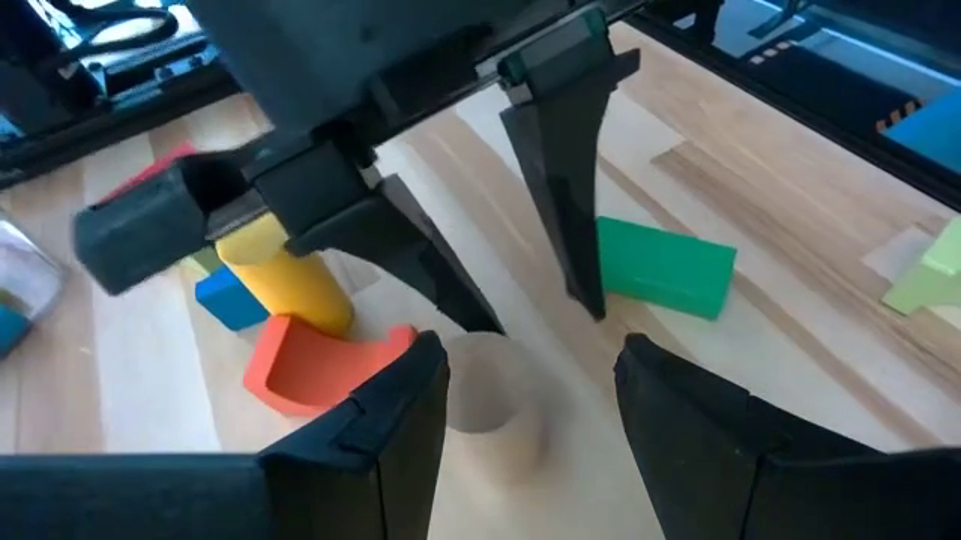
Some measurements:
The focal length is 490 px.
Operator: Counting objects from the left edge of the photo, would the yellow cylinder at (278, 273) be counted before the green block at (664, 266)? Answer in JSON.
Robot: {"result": "yes"}
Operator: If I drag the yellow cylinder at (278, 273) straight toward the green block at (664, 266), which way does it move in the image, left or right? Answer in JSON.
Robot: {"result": "right"}
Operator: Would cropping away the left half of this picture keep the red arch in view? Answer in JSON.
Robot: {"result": "no"}
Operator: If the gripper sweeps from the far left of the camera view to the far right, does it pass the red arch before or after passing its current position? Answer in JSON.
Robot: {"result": "before"}
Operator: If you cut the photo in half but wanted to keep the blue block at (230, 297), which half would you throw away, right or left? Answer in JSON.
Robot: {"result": "right"}
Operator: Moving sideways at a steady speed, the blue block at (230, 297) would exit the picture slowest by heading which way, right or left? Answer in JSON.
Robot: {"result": "right"}
